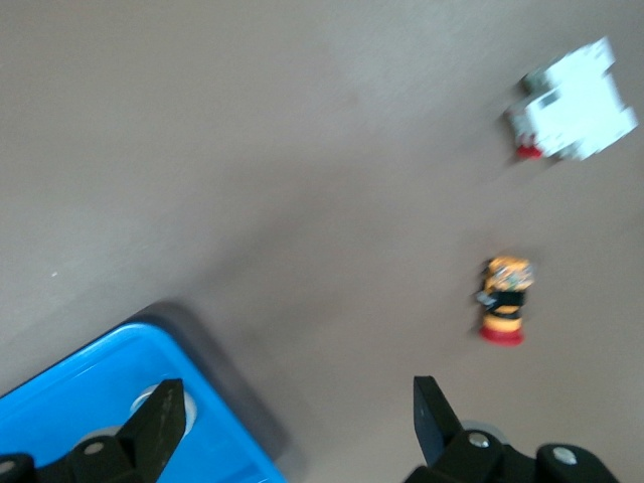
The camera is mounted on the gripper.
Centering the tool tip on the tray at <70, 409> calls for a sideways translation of ten inches to the left.
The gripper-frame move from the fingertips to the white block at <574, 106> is eight inches to the right, six inches up and six inches forward.
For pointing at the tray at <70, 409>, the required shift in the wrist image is down.
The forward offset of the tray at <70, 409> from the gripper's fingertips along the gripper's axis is nine inches.
